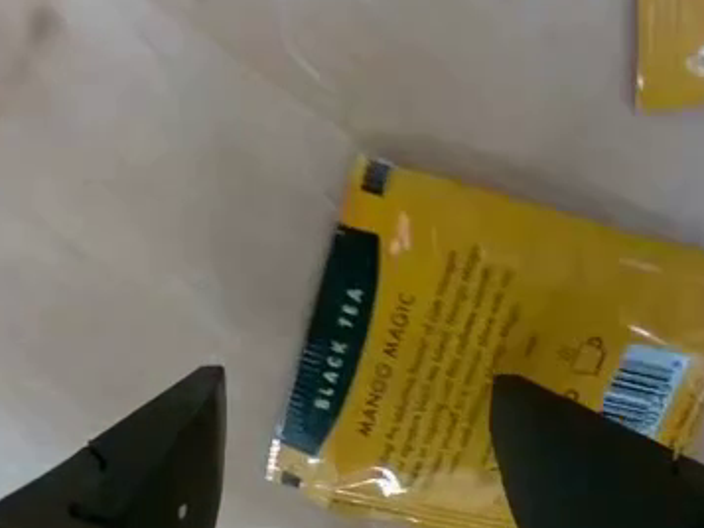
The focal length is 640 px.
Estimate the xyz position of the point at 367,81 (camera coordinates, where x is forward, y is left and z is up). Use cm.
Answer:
(10.5, -0.2, 2.9)

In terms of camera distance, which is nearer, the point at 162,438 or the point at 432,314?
the point at 162,438

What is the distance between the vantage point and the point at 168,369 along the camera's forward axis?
11.6 centimetres

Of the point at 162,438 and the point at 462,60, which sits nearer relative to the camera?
the point at 162,438

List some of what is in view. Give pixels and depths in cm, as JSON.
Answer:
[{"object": "yellow sachet", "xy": [539, 353], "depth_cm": 11.5}]

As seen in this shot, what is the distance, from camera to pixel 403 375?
0.375ft

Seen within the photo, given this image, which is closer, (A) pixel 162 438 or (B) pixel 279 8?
(A) pixel 162 438

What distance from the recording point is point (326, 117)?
0.347 feet

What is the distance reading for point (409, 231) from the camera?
0.11m

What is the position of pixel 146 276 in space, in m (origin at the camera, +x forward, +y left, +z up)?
(0.112, 0.037, -0.002)

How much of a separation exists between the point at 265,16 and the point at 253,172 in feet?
0.08

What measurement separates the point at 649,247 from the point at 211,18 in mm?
82

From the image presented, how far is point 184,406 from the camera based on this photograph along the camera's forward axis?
86mm

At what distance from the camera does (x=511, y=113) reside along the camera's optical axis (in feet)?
0.35

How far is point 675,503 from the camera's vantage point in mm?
66

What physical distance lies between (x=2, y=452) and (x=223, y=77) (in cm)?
8.4

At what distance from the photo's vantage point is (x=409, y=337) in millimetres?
112

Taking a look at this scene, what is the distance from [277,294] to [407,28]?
1.93 inches
